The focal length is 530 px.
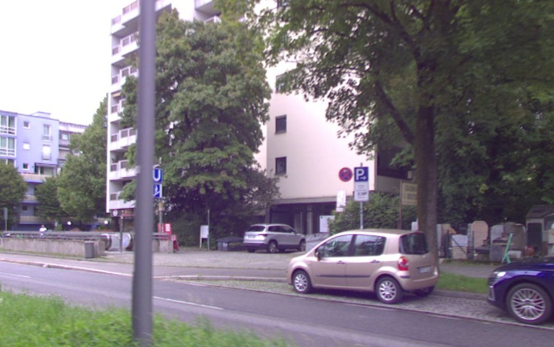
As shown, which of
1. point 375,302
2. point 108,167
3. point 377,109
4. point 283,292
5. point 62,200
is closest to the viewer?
point 375,302

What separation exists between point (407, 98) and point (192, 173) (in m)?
20.3

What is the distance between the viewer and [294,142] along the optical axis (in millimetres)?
35699

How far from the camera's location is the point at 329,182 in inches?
1314

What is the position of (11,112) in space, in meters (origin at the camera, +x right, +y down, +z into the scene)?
(-34.65, -7.67, 67.78)

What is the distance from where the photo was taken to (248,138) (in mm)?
33481

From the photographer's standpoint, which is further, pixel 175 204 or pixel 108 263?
pixel 175 204

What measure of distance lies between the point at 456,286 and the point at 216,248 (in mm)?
19232

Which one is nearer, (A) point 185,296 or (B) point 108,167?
(A) point 185,296

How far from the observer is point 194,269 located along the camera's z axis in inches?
711

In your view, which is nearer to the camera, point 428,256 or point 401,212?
point 428,256

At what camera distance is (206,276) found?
15944 millimetres

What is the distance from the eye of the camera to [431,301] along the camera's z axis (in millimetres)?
11048

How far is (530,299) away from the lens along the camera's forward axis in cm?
937

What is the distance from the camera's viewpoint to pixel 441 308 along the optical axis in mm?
10417

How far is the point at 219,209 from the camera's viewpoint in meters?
31.7

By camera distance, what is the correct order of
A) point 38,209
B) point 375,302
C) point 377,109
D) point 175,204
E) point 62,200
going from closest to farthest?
point 375,302
point 377,109
point 175,204
point 62,200
point 38,209

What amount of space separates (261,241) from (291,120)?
1077 centimetres

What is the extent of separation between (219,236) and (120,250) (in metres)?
6.36

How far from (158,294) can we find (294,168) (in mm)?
24680

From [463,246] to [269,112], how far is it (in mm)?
19864

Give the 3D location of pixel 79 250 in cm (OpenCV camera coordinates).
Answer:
(-960, 364, 2494)

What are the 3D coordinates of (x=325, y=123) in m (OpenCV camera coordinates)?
(3.04, -3.04, 33.96)
